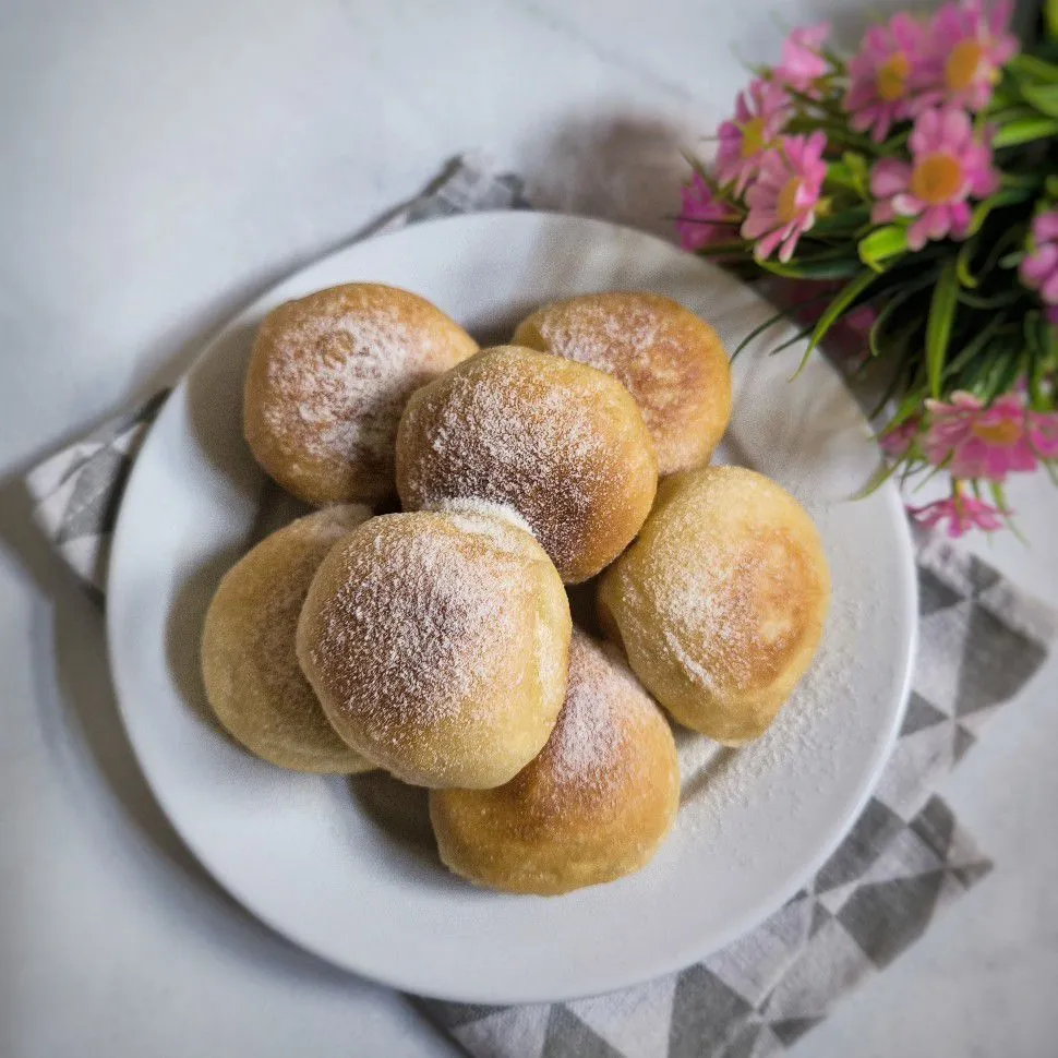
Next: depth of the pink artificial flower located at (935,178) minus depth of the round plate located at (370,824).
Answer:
-2.4in
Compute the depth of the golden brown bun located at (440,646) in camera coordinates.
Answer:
14.2in
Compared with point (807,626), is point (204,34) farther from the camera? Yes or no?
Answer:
yes
